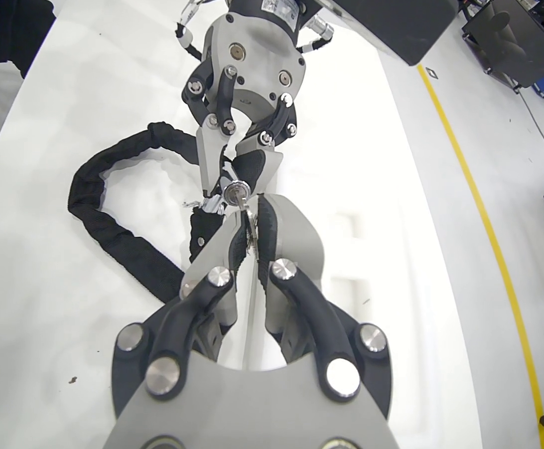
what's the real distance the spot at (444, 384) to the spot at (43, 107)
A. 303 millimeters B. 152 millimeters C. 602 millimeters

C

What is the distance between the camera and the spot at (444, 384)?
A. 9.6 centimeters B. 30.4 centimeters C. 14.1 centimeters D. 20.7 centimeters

B

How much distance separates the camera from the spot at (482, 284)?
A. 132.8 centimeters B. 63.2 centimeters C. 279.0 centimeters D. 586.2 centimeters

A

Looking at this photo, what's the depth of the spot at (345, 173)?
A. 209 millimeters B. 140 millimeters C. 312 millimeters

C

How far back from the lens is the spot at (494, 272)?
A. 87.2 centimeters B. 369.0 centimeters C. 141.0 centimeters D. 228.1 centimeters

C

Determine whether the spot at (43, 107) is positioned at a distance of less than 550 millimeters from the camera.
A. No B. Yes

B

